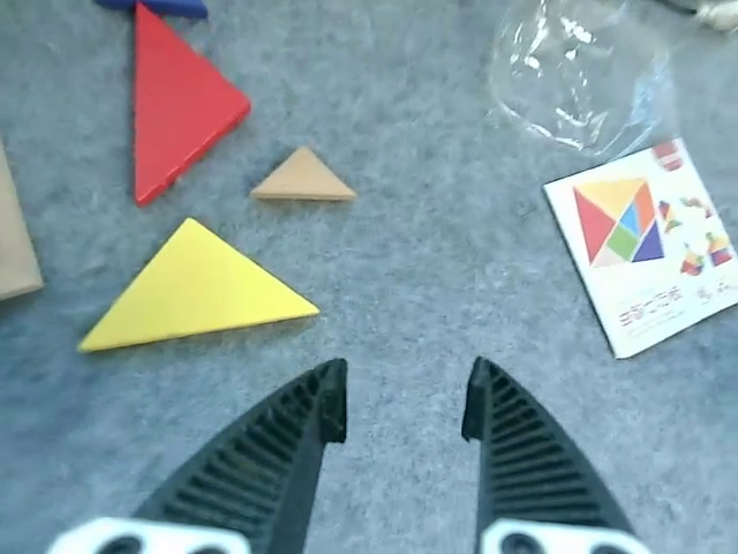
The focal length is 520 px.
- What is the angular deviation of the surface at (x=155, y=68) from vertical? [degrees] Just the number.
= 87
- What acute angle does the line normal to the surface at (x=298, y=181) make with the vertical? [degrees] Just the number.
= 1
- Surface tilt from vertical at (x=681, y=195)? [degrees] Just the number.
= 89
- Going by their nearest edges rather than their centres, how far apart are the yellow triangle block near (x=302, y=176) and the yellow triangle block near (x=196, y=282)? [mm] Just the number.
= 25
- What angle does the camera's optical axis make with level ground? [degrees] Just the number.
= 73
